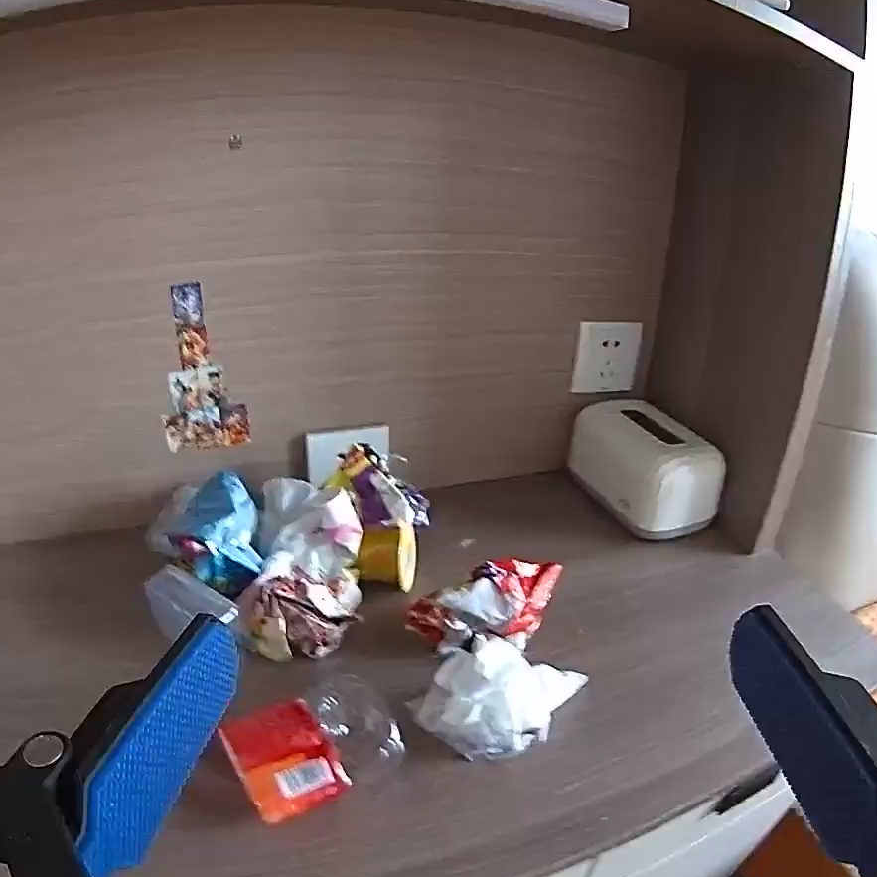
If a cloth is pulled across the picture starting from the left edge, which gets covered first: the orange plastic wrapper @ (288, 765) or the white toaster? -> the orange plastic wrapper
If the photo were flipped upside down, which of the white toaster or the orange plastic wrapper would end up nearer the top edge? -> the orange plastic wrapper
With the camera held level facing south, which way from centre lies the white toaster, east or west? -> west
Suppose a straight sweep across the picture passes the orange plastic wrapper and then the white tissue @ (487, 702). Does it end on the right or left side? -> right
If the arm's fingers were set just wide enough for the white toaster, would they be too wide for the orange plastic wrapper? -> yes
Would someone be mistaken to describe the white toaster as bigger than the orange plastic wrapper? -> no
